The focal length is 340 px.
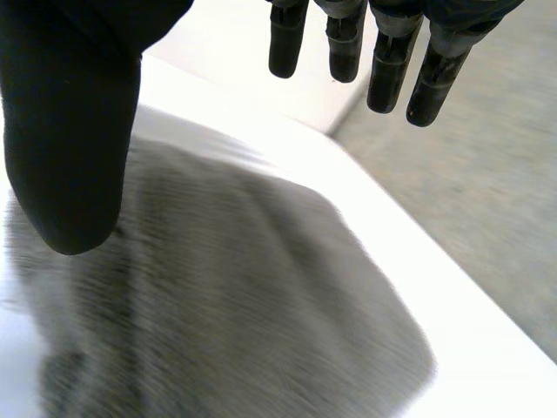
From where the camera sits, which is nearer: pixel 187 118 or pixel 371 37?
pixel 187 118

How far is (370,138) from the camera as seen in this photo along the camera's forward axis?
2.754ft

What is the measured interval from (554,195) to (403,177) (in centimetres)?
27.1

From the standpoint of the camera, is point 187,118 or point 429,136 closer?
point 187,118

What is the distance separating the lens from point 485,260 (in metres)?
0.608

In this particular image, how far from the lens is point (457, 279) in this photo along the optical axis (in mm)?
579

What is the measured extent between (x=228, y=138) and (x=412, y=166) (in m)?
0.431

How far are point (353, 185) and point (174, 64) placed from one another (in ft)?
1.356

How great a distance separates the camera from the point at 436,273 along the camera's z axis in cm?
55.5

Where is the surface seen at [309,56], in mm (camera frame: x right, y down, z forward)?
(74, -326, 744)

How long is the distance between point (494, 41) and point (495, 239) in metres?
0.382

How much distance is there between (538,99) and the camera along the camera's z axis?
1.926ft

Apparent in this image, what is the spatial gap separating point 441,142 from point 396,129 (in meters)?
0.116

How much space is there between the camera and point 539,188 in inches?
22.28

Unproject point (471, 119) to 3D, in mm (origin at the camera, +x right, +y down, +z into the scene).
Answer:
(383, -169, 666)

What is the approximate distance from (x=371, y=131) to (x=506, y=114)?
29.1 cm

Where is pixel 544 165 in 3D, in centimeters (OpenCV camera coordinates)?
(44.8, -6.7, 56.6)

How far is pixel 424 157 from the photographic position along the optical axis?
0.726 meters

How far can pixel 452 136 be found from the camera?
27.10 inches

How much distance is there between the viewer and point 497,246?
598 millimetres
